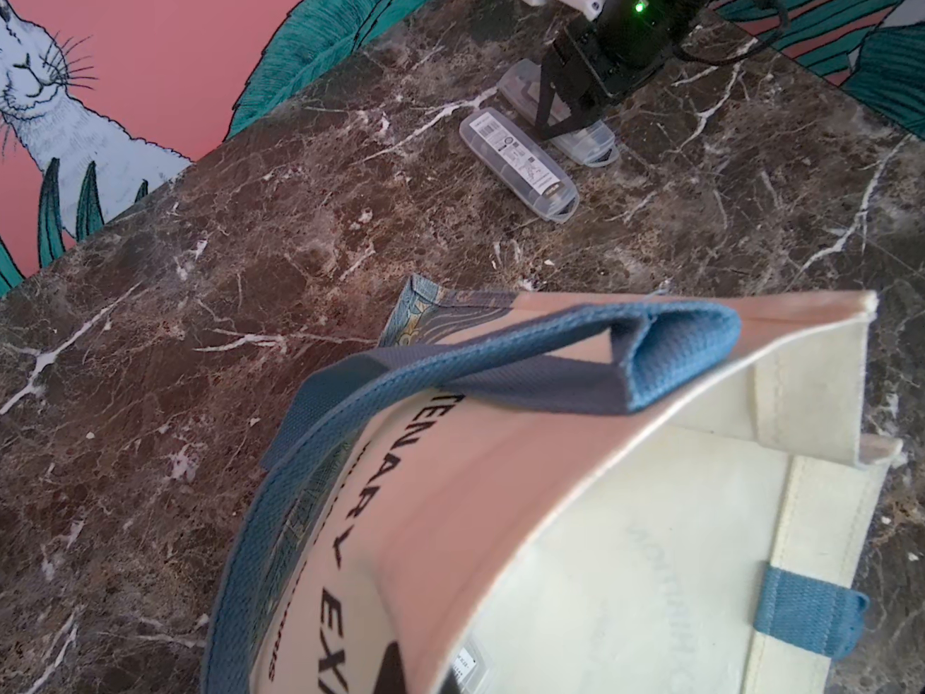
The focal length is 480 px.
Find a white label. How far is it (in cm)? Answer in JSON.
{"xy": [523, 162], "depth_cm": 44.7}
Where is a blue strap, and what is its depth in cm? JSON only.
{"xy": [811, 613], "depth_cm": 21.5}
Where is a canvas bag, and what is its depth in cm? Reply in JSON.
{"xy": [599, 627], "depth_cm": 21.3}
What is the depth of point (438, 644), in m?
0.08
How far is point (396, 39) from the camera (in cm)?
54.0
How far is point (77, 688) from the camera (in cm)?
33.7
